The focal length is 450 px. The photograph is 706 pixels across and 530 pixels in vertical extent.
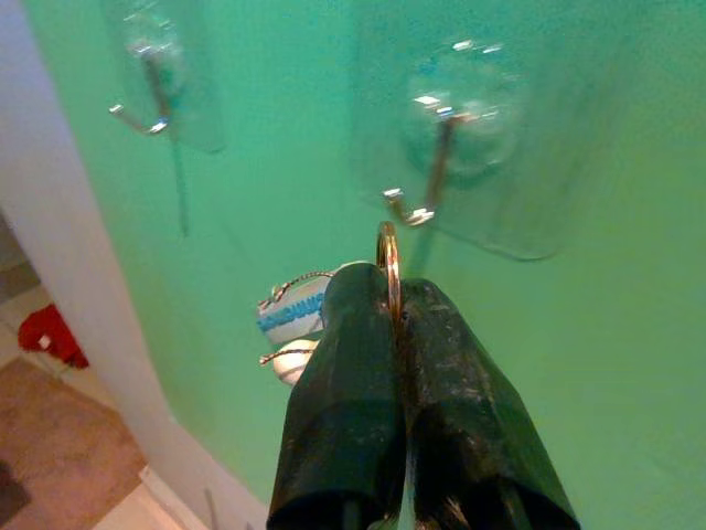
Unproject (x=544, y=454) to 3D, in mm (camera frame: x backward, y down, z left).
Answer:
(-60, 27, -26)

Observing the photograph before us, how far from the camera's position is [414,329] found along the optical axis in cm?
7.6

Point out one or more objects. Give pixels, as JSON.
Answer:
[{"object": "gold key ring", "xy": [388, 253]}]

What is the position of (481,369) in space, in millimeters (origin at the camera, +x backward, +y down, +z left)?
(-65, 16, -19)

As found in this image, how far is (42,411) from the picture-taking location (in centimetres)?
95.1

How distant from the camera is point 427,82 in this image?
0.104m

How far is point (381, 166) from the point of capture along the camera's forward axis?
0.403 feet

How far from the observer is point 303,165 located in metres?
0.141

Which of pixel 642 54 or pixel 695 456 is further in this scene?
pixel 695 456

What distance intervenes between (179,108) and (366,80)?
0.086 m

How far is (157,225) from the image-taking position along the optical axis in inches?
8.94

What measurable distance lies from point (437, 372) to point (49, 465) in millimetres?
1090

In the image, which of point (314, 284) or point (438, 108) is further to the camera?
point (314, 284)

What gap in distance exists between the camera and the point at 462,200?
0.112 metres

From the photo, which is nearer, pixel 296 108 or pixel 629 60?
pixel 629 60

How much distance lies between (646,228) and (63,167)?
12.23 inches

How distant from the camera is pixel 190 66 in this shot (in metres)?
0.151

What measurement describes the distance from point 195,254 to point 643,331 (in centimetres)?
18.4
